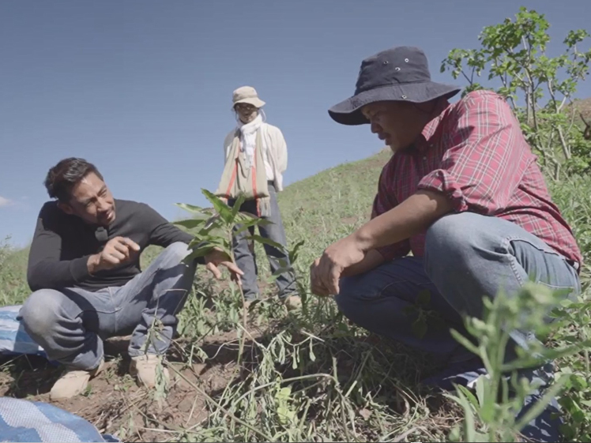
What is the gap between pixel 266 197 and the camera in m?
2.83

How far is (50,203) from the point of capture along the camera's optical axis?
2.15 meters

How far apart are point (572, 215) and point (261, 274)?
2357 mm

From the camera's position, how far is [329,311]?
69.2 inches

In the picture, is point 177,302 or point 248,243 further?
point 248,243

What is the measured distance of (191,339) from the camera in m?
1.97

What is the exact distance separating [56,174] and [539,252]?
1.94m

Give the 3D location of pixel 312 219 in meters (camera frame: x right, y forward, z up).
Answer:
(0.25, 6.51, 0.02)

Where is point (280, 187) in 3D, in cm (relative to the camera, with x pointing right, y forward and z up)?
(-11, 315, 25)

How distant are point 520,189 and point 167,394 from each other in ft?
4.46

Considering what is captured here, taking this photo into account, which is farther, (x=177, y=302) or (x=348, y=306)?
(x=177, y=302)

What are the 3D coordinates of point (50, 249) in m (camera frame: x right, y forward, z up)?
(-1.13, 1.97, -0.13)

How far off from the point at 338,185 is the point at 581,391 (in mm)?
8519

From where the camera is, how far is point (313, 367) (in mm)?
1569

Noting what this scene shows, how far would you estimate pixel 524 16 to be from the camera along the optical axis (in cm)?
472

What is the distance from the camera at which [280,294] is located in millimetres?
2557

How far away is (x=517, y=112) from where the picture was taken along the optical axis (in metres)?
5.44

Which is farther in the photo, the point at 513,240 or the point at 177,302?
the point at 177,302

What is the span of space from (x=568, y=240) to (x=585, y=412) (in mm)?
495

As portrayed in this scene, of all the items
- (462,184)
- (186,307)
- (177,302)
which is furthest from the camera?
(186,307)

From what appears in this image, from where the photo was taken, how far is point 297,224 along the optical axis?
20.3 feet

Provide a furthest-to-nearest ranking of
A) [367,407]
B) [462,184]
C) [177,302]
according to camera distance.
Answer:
[177,302], [367,407], [462,184]

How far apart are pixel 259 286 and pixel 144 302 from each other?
5.10ft
